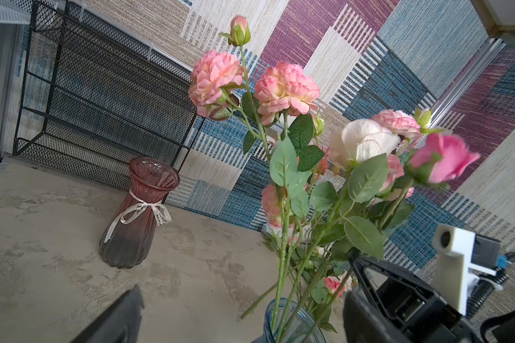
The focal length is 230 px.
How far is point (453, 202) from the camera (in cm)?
73.9
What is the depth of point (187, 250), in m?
0.636
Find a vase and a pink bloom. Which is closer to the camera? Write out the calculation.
Vase: at (142, 213), depth ≈ 44.7 cm
Pink bloom: at (398, 121), depth ≈ 34.6 cm
Depths: 34.6 < 44.7
Closer: pink bloom
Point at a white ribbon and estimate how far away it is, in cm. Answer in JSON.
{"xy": [162, 216], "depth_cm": 45.7}
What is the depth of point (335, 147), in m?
0.302
